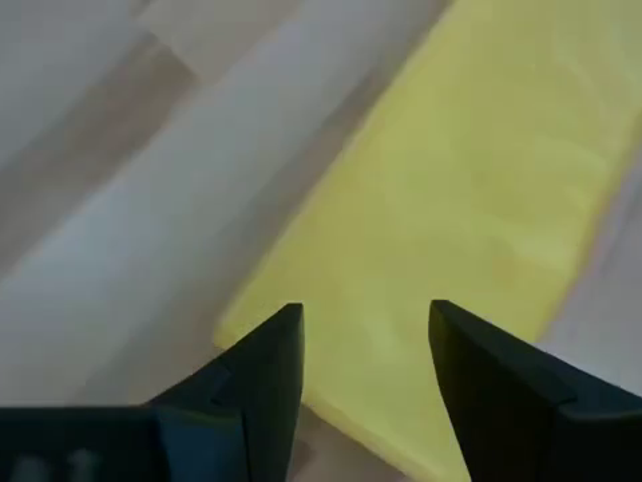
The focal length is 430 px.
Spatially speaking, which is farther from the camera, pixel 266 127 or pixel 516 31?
pixel 516 31

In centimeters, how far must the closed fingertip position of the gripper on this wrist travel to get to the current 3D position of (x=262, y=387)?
4.8

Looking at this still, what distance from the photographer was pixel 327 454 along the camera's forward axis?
0.178 metres

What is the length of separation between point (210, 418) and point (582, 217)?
10.35 inches

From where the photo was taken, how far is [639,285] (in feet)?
0.860

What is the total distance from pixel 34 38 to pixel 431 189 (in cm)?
17.3

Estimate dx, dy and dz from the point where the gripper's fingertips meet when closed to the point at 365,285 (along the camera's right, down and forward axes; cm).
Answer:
(0.9, 0.0, 8.3)

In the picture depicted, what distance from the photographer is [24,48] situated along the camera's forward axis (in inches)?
6.02

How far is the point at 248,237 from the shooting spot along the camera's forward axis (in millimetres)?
175

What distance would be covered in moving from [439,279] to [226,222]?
104 mm

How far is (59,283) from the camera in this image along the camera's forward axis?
0.149 metres

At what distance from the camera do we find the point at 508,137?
0.768ft

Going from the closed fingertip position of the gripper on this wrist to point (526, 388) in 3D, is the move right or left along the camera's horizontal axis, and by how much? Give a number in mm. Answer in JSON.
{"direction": "right", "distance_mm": 19}

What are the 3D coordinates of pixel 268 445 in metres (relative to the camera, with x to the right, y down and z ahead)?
(-0.008, 0.032, 0.068)

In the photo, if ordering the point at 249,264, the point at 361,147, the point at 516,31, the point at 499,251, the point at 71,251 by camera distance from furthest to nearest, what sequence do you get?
the point at 516,31, the point at 499,251, the point at 361,147, the point at 249,264, the point at 71,251

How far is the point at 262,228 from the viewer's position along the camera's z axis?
0.584ft

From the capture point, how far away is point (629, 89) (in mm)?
278

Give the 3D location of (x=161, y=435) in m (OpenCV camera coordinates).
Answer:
(-0.013, 0.016, 0.035)

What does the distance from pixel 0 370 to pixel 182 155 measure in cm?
9.5

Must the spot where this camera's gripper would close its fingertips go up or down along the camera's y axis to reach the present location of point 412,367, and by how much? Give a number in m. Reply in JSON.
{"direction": "down", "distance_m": 0.038}

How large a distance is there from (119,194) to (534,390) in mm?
148

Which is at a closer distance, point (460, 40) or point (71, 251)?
point (71, 251)

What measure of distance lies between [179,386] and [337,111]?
157mm

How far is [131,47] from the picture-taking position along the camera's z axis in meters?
0.166

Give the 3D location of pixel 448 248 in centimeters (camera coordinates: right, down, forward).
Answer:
(6.3, 0.4, 21.2)

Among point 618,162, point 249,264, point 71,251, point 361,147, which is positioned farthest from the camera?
point 618,162

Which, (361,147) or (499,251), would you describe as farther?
(499,251)
